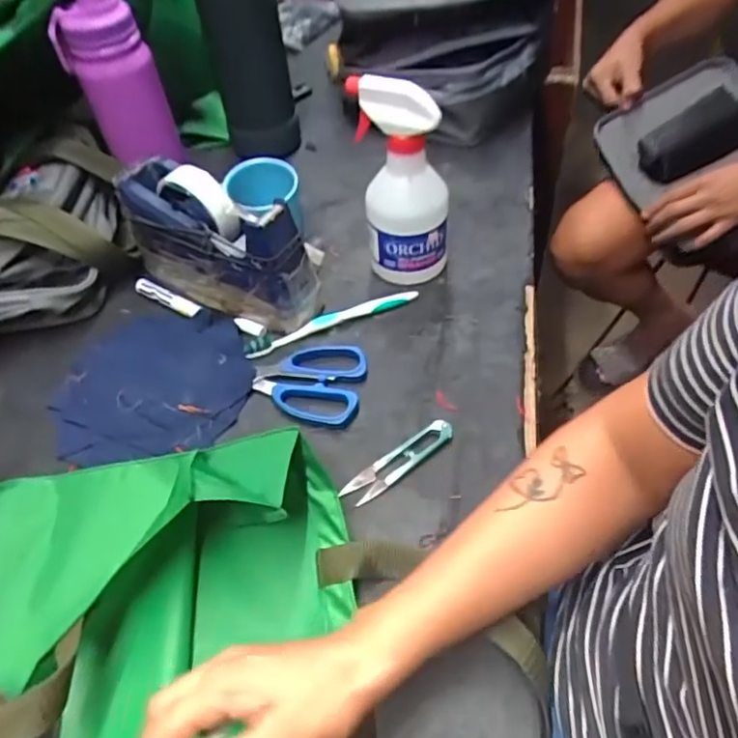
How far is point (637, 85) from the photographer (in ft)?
3.00

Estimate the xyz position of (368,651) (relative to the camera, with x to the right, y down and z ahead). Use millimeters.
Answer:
(0, 149, 314)

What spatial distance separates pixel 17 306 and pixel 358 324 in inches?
12.50

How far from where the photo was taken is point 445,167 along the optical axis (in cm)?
73.6

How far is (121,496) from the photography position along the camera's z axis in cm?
46.3

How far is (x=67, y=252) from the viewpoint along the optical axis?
58.2 cm

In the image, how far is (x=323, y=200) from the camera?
72.2cm

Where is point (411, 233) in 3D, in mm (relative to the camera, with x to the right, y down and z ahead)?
(39, -126, 554)

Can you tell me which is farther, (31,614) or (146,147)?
(146,147)

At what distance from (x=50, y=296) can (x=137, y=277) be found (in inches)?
3.35

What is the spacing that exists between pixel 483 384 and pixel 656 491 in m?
0.19

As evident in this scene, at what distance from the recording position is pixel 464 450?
1.584 feet

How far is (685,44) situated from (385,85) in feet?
2.60

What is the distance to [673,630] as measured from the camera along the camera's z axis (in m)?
0.29

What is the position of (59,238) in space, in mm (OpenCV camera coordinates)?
(-296, -125, 571)

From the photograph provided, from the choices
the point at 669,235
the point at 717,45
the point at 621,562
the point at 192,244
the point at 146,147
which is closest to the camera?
the point at 621,562

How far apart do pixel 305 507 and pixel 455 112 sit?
1.715 ft

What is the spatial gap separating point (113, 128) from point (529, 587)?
627 mm

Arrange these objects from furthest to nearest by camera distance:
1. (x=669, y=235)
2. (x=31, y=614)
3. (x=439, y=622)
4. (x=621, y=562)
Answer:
1. (x=669, y=235)
2. (x=31, y=614)
3. (x=621, y=562)
4. (x=439, y=622)

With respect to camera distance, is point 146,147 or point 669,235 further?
point 669,235

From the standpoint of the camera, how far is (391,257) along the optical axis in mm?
579

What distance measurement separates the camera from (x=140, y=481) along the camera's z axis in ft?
1.53
